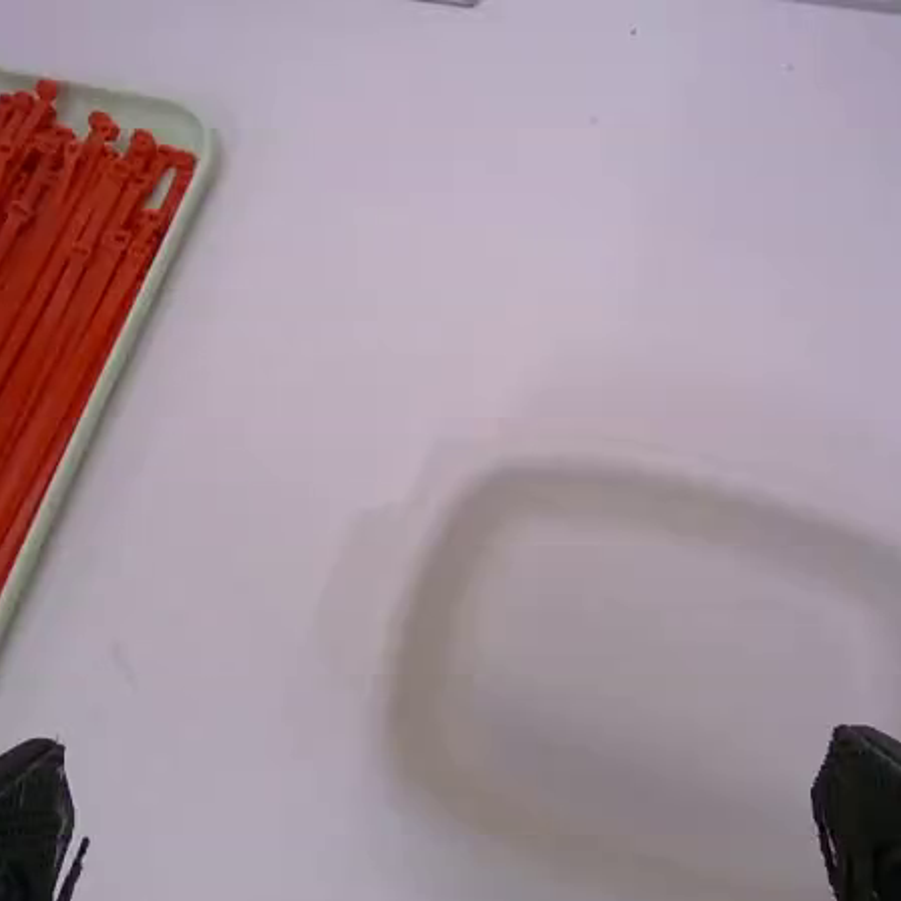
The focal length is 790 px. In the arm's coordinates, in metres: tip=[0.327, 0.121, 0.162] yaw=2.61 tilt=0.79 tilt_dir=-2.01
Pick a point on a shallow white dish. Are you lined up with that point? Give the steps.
Shallow white dish: at (683, 643)
Going straight down, the gripper lands at: (501, 769)
Offset right in the image ≈ 0.067 m
Offset up in the image ≈ 0.043 m
Image right, in the arm's axes = (cos(yaw), sin(yaw)) = (cos(2.61), sin(2.61)) = (-0.862, 0.507)
Image up, in the arm's axes = (-sin(yaw), cos(yaw)) = (-0.507, -0.862)
Move = offset right * image right + offset up * image up = 0.067 * (-0.862, 0.507) + 0.043 * (-0.507, -0.862) = (-0.080, -0.003) m
New position = tip + move = (0.327, 0.121) + (-0.080, -0.003) = (0.247, 0.118) m
Distance to move = sqrt((-0.080)^2 + (-0.003)^2) = 0.080 m
Lined up (within 0.02 m)? 0.080 >= 0.02, so no
